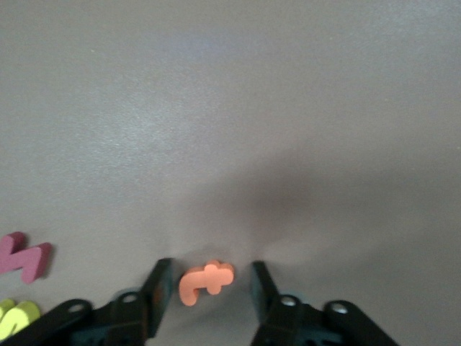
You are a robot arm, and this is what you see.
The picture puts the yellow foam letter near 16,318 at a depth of 15.2 cm.
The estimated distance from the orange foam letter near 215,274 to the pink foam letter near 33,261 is 9.9 cm.
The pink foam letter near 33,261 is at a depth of 15.0 cm.
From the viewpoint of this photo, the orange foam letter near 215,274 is 14.6 cm away.
